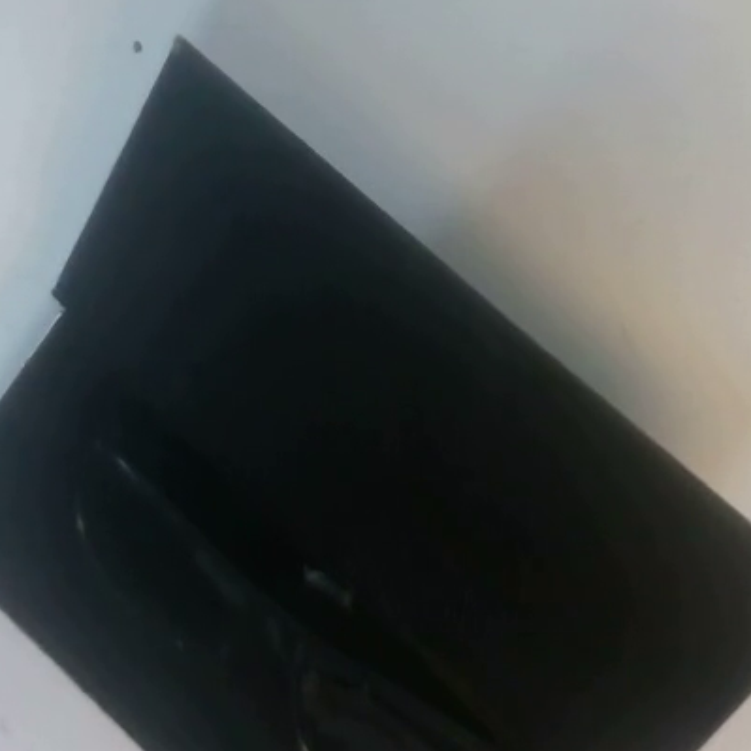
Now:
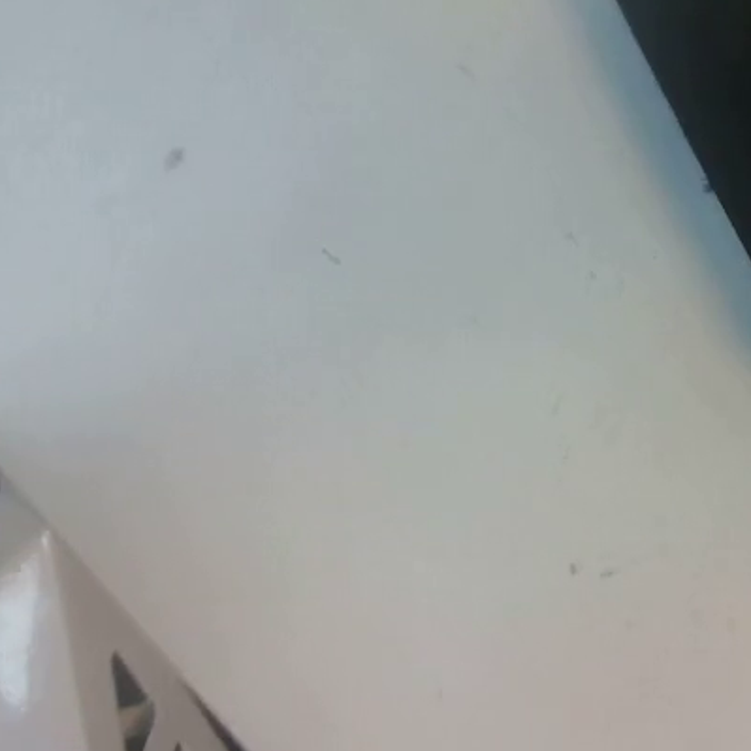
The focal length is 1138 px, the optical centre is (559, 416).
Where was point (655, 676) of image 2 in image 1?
out of view
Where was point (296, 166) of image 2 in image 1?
out of view
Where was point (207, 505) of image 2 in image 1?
out of view
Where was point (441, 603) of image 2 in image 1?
out of view
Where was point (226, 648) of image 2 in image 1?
out of view
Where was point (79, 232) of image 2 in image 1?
out of view
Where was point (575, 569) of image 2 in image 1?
out of view
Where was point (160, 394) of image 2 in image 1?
out of view
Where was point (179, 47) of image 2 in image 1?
out of view
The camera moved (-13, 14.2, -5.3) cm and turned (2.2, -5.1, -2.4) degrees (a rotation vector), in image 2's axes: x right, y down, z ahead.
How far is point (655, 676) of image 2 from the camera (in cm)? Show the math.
Same point in image 1: out of view, so can't triangulate
Estimated depth ≈ 35.0 cm
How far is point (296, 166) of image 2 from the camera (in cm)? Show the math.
Same point in image 1: out of view, so can't triangulate
Estimated depth ≈ 41.7 cm
